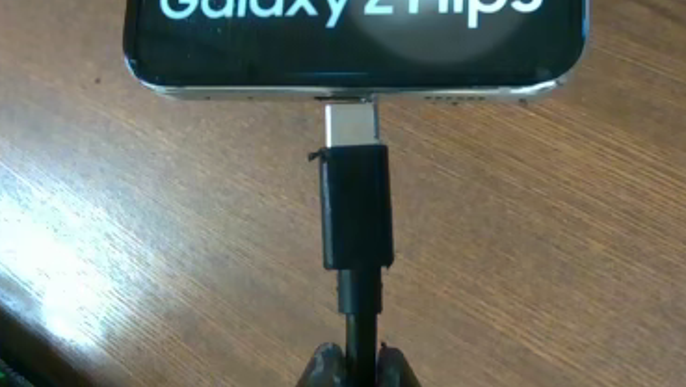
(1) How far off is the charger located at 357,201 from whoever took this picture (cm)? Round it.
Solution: 9 cm
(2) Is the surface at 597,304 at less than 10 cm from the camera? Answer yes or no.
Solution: no
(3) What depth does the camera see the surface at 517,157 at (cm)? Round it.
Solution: 30 cm
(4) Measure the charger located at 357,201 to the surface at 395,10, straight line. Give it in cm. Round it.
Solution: 3 cm
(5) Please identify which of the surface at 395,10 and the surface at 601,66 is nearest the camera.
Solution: the surface at 395,10
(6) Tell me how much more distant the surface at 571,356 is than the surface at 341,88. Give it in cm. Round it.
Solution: 20 cm
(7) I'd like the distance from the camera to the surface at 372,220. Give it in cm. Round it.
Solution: 9 cm
